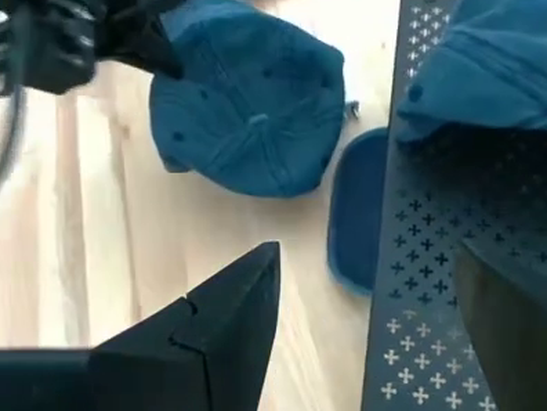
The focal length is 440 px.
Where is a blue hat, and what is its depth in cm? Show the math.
Location: (247, 116)
Opposite edges: (153, 81), (342, 113)
Size in pixels = sqrt((342 - 153)**2 + (113 - 81)**2) = 192 px
Physical size ~ 16.2 cm
Depth = focal length * physical size / size in pixels = 440 * 16.2 / 192 = 37.1 cm
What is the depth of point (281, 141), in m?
0.387
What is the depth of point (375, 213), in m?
0.402
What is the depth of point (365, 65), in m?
0.499
